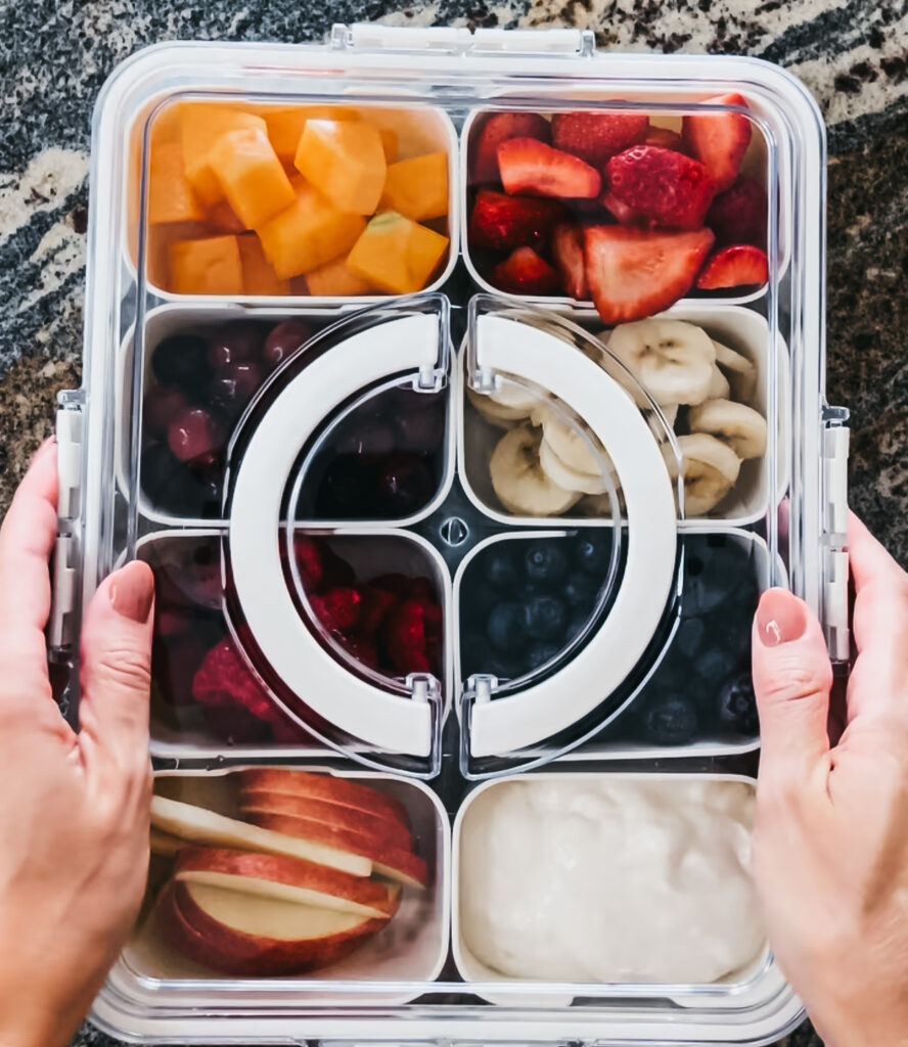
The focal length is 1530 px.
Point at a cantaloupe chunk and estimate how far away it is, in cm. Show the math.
Position in the image: (308, 233)
Opposite edges: (265, 254), (360, 215)
Apparent span = sqrt((360 - 265)^2 + (254 - 215)^2) = 103 px
Physical span: about 3.0 cm
Distance = focal length * physical span / apparent span = 1530 * 3.0 / 103 = 44.6 cm
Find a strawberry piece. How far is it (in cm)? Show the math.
Position in the image: (640, 269)
Opposite edges: (588, 280), (708, 252)
Apparent span = sqrt((708 - 588)^2 + (280 - 252)^2) = 123 px
Physical span: about 3.7 cm
Distance = focal length * physical span / apparent span = 1530 * 3.7 / 123 = 46.0 cm
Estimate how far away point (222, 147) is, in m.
0.45
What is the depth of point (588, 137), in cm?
46.3
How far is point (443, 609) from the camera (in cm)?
46.5
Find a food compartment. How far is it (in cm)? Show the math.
Position in the image: (291, 198)
Opposite edges: (128, 194), (455, 201)
Apparent span = sqrt((455 - 128)^2 + (201 - 194)^2) = 327 px
Physical span: about 9.8 cm
Distance = focal length * physical span / apparent span = 1530 * 9.8 / 327 = 45.9 cm
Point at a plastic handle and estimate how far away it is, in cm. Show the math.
Position in the image: (264, 531)
Opposite edges: (317, 713), (323, 355)
Apparent span = sqrt((323 - 317)^2 + (713 - 355)^2) = 358 px
Physical span: about 10.6 cm
Distance = focal length * physical span / apparent span = 1530 * 10.6 / 358 = 45.3 cm
